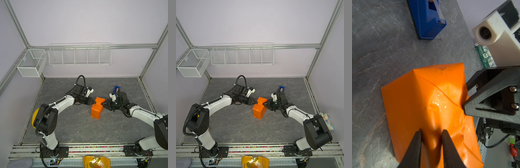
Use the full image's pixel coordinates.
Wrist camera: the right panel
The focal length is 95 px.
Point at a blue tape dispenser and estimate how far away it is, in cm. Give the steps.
Pixel: (427, 19)
Edges: (414, 21), (441, 12)
Apparent size = sqrt((441 - 414)^2 + (21 - 12)^2) = 28 px
Physical size ≈ 7.1 cm
Depth = focal length * physical size / apparent size = 95 * 7.1 / 28 = 24.1 cm
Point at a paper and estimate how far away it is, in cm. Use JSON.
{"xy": [424, 98], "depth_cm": 8.9}
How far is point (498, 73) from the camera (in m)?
0.143
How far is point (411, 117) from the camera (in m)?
0.107
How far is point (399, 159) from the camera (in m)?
0.166
